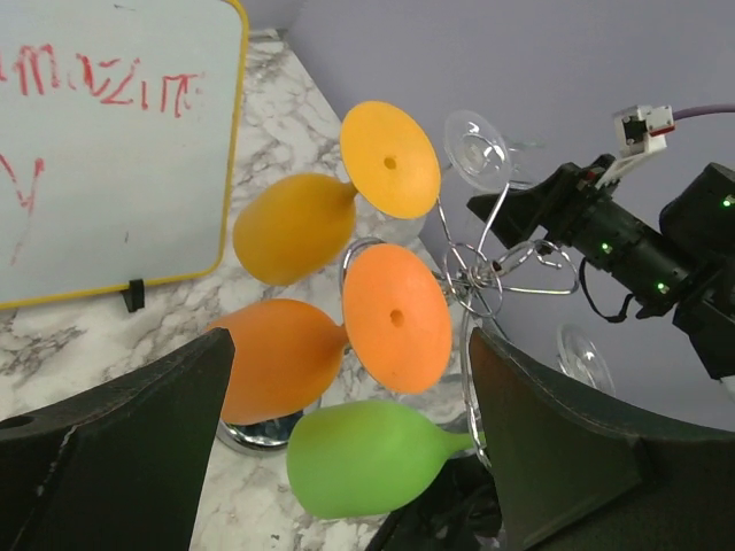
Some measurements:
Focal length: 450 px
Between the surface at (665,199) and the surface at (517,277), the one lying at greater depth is the surface at (517,277).
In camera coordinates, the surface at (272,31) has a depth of 81.9cm.
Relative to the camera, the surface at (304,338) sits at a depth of 26.7cm.
